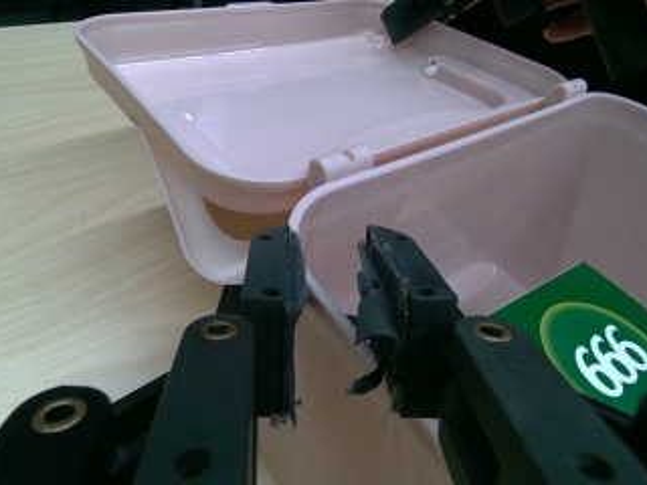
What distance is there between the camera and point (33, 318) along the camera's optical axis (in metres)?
0.207

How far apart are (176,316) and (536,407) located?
20.1 centimetres

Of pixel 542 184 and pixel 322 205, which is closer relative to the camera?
pixel 322 205

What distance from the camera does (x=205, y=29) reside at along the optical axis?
0.244 meters

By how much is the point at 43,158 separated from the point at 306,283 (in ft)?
0.883

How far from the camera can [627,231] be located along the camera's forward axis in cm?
24.7

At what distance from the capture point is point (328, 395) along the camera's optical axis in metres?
0.099

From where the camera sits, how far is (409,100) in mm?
253

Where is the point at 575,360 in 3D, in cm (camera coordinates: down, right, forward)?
(4.4, 9.4, 17.0)

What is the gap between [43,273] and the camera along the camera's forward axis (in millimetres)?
223

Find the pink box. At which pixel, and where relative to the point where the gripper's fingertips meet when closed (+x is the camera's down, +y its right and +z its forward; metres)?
(488, 190), offset (-0.026, 0.073, 0.094)

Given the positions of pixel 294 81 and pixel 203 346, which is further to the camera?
pixel 294 81

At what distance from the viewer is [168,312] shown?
0.228 meters

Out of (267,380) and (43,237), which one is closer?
(267,380)

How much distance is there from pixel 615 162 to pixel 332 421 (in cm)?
22.1

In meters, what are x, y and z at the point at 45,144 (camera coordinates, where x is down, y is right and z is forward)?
(-0.067, -0.191, 0.286)

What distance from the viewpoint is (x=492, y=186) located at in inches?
8.11

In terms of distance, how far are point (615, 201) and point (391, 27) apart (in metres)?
0.172
